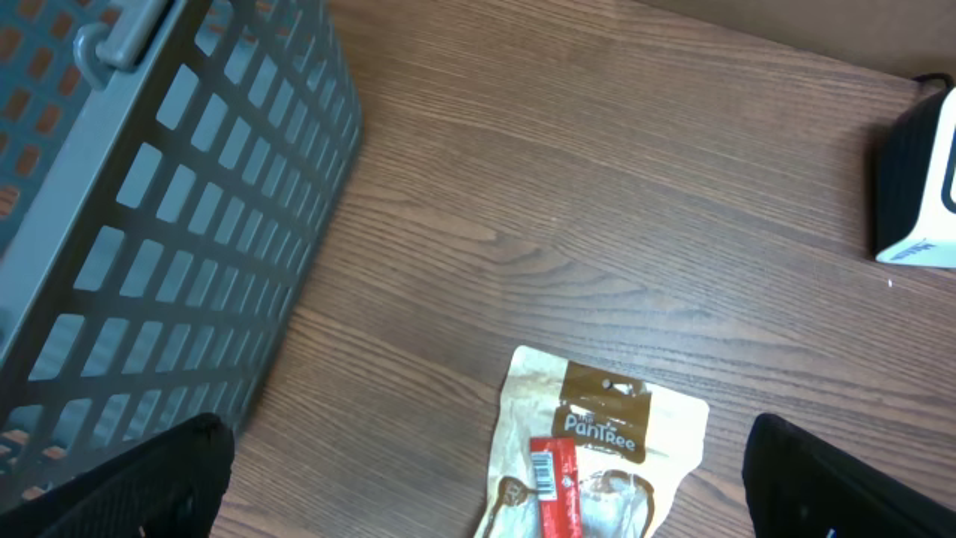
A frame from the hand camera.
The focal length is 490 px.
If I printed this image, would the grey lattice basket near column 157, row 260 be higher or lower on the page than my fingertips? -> higher
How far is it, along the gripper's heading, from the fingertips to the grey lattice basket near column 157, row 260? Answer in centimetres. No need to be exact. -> roughly 12 cm
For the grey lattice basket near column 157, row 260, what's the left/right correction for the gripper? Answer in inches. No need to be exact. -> left by 6 in
